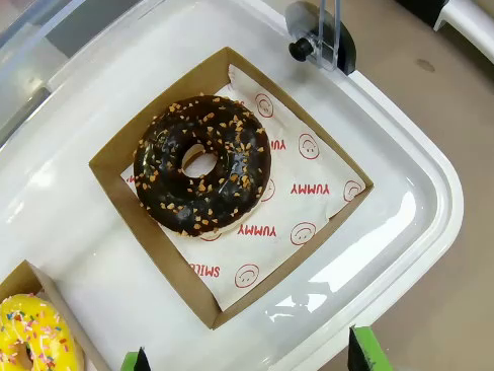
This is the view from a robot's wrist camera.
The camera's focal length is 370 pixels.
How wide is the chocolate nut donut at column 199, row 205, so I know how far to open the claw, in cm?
roughly 9 cm
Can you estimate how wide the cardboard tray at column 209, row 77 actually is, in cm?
roughly 13 cm
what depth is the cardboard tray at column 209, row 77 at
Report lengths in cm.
roughly 25 cm
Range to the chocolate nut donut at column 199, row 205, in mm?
roughly 217 mm
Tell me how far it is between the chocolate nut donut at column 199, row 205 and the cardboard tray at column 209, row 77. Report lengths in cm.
roughly 10 cm
